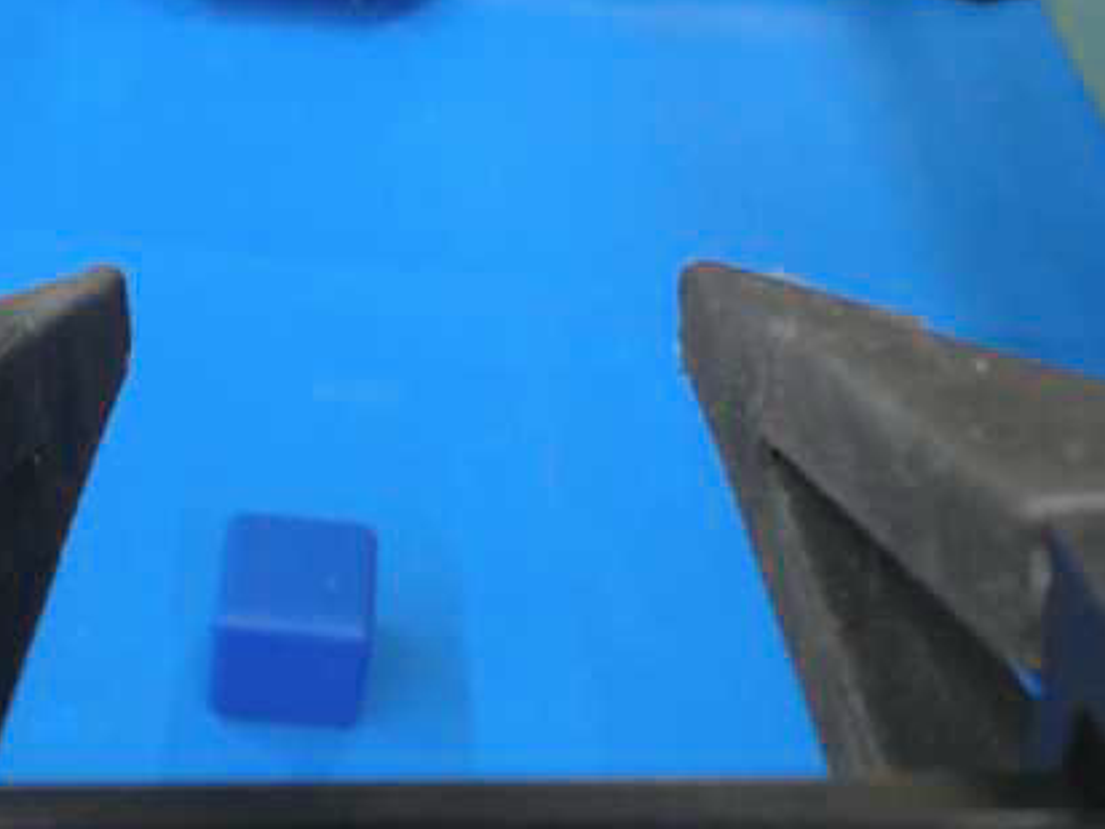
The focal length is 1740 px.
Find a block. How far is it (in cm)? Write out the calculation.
Pixel: (292, 619)
Endpoints: (285, 723), (302, 520)
Apparent size = √((302 − 285)² + (723 − 520)²) = 204 px
True size ≈ 5.2 cm
Depth = focal length × true size ÷ apparent size = 1740 × 5.2 ÷ 204 = 44.4 cm
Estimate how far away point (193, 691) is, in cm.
45.9
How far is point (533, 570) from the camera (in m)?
0.509
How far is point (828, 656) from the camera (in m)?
0.123
